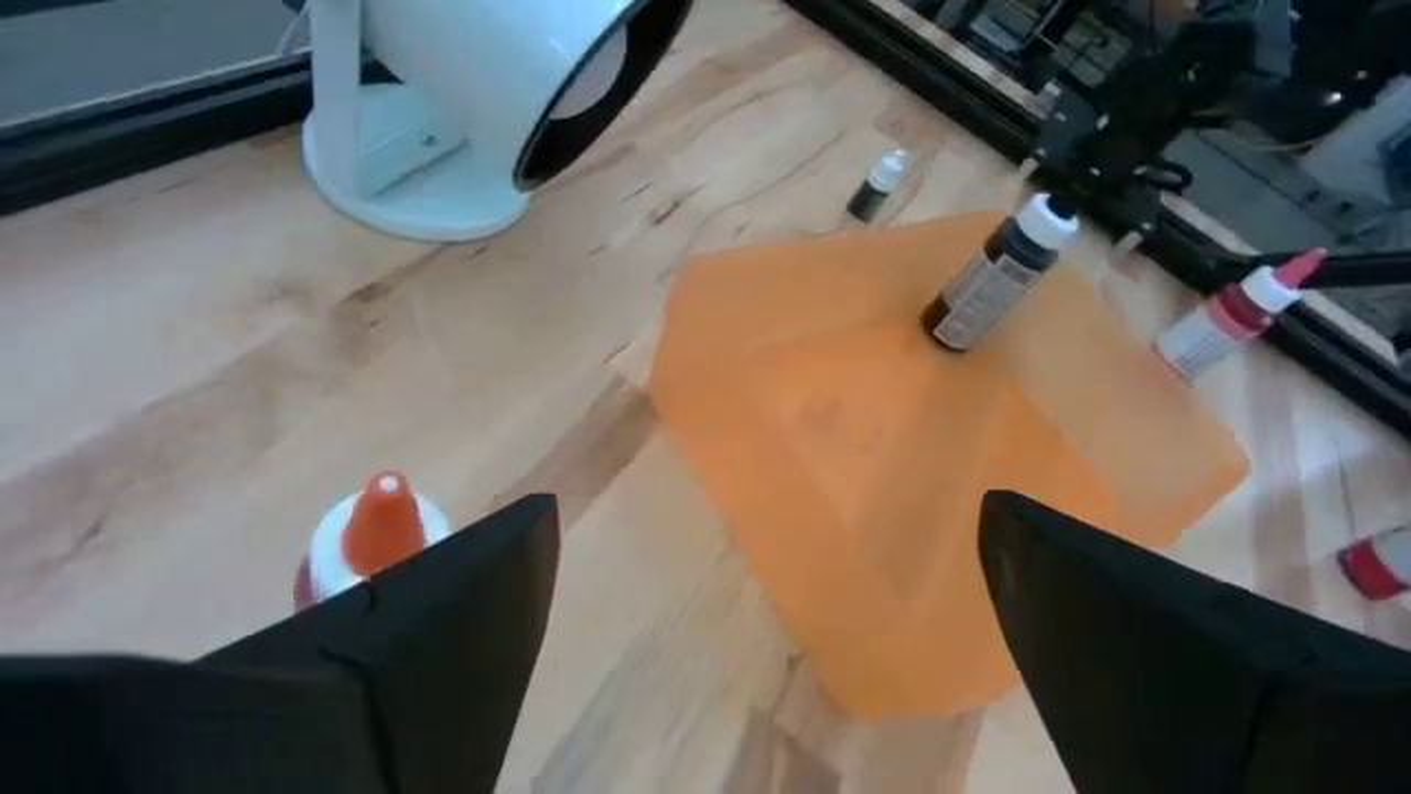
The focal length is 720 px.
**Question:** How wide do my fingers need to spread to hold the dark food coloring bottle located at (1002, 274)?
**Answer:** Something like 30 millimetres.

**Question:** Actual length of the dark food coloring bottle located at (1002, 274), please.
**Answer:** close to 97 millimetres

**Question:** Find the distance between the white cap located at (1050, 228) and the camera.
**Answer:** Maybe 356 millimetres.

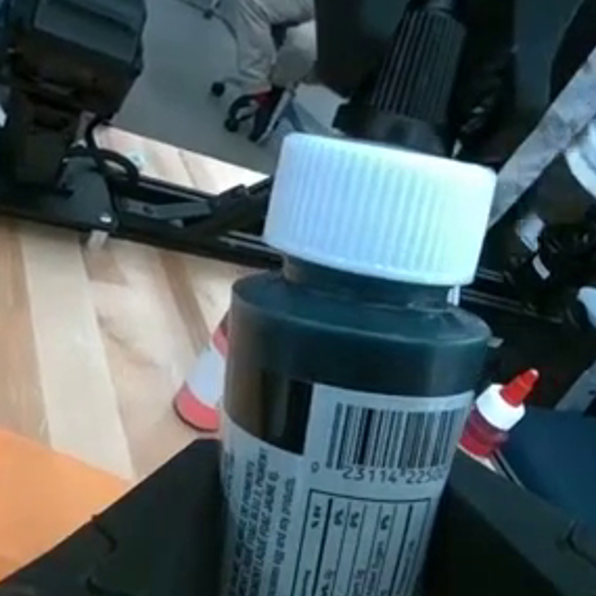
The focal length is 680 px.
**Question:** How wide do my fingers need to spread to hold the white cap located at (381, 208)?
**Answer:** Something like 15 millimetres.

**Question:** Actual length of the white cap located at (381, 208), please.
**Answer:** close to 27 millimetres

**Question:** Find the distance between the white cap located at (381, 208) and the camera.
**Answer:** Maybe 78 millimetres.

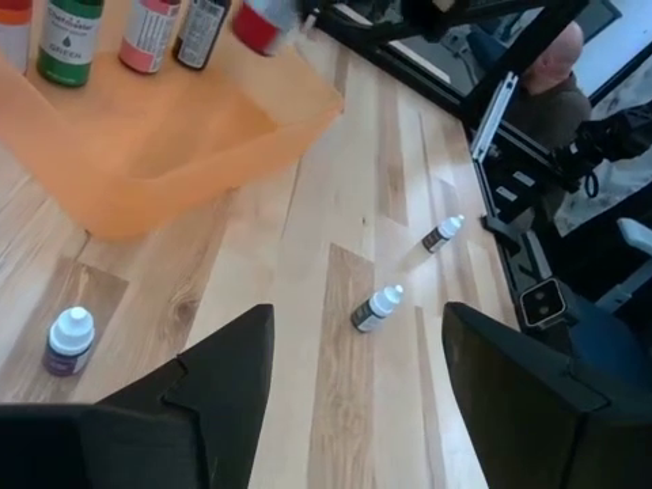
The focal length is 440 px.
**Question:** How wide do my fingers need to spread to hold the cap located at (72, 332)?
**Answer:** Something like 19 millimetres.

**Question:** Find the distance between the cap located at (72, 332) and the camera.
**Answer:** Maybe 194 millimetres.

